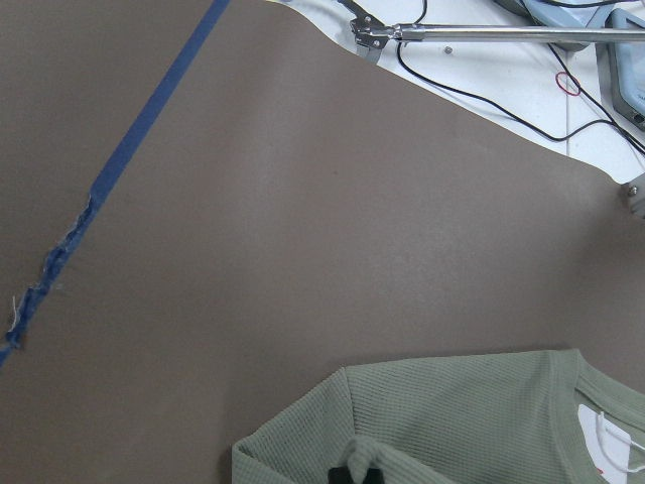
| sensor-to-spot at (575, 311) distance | 33 centimetres |
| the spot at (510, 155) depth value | 38 centimetres |
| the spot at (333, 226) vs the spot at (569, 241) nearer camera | The spot at (333, 226) |
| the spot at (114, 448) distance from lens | 21 centimetres |
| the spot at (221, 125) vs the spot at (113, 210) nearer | The spot at (113, 210) |
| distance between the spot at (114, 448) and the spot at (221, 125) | 19 centimetres |
